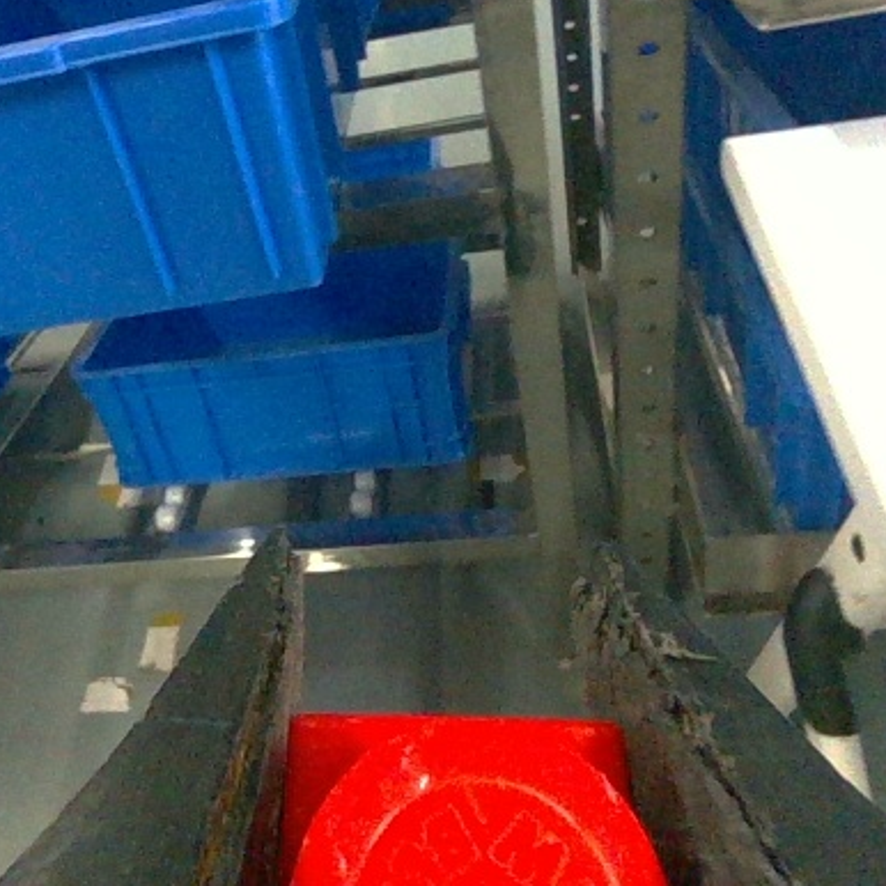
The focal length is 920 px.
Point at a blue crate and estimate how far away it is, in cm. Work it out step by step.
Position in the image: (340, 375)
Endpoints: (82, 383), (459, 352)
Size in pixels = √((459 - 82)² + (383 - 352)²) = 378 px
Actual size ≈ 41.8 cm
Depth = focal length × actual size / size in pixels = 920 × 41.8 / 378 = 101.7 cm
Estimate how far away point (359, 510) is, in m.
1.01
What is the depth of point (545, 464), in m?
0.86
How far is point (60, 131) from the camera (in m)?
0.50
